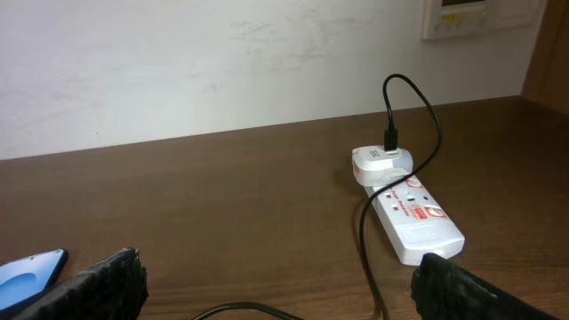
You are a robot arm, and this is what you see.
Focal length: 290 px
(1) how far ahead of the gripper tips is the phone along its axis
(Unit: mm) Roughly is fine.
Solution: 164 mm
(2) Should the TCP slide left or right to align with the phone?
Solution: left
